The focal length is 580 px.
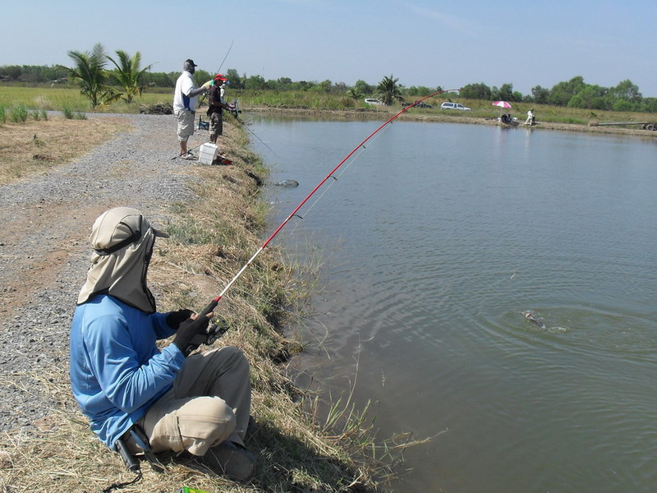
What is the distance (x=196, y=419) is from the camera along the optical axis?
104 inches

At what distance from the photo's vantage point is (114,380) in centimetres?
247

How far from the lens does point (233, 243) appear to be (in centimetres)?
730

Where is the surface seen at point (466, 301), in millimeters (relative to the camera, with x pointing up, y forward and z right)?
(-656, 6969, 1663)

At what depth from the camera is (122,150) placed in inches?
514

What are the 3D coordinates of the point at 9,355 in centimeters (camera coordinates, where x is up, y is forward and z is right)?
(-71, 376, -207)

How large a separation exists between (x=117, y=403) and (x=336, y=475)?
59.2 inches

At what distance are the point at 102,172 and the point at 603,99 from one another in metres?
71.5

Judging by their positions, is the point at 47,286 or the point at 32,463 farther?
the point at 47,286

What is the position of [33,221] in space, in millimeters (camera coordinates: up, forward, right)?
(298, 6910, -3518)

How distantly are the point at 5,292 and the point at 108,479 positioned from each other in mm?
2714

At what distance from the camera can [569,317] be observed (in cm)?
665

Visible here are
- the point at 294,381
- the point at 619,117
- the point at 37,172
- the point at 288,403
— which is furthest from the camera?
the point at 619,117

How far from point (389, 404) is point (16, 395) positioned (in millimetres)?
2725

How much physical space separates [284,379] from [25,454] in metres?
2.08

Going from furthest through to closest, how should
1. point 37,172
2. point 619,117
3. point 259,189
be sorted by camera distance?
1. point 619,117
2. point 259,189
3. point 37,172

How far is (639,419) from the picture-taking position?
4766 millimetres

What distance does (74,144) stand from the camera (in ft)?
44.8

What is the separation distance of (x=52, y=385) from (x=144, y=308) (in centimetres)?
119

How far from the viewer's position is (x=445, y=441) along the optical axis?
4.31 metres

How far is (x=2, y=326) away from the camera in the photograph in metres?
4.16

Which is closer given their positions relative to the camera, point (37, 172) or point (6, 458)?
point (6, 458)

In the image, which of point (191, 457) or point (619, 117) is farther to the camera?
point (619, 117)
